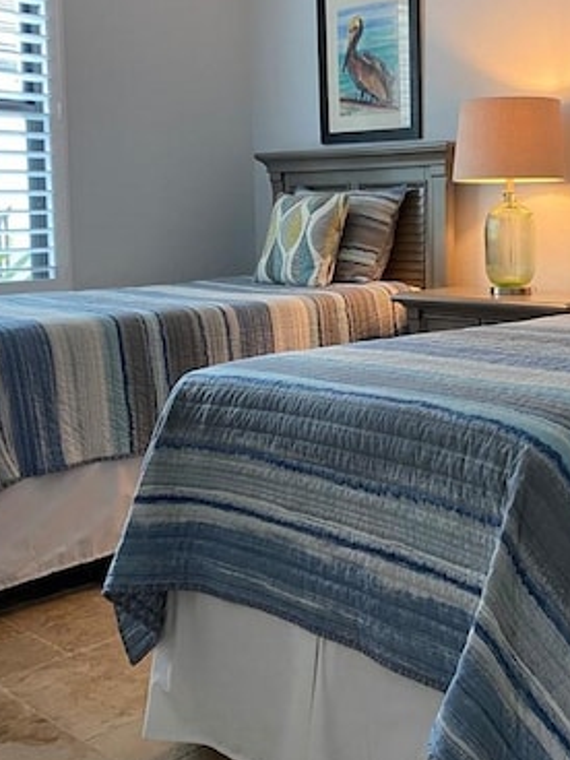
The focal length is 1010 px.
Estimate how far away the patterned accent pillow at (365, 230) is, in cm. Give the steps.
Edges: (377, 190), (362, 283)
Actual size ~ 38.3 cm
Size in the image = sqrt((377 - 362)**2 + (283 - 190)**2) = 94 px
Distance = focal length * actual size / size in the image = 1010 * 38.3 / 94 = 411.5 cm
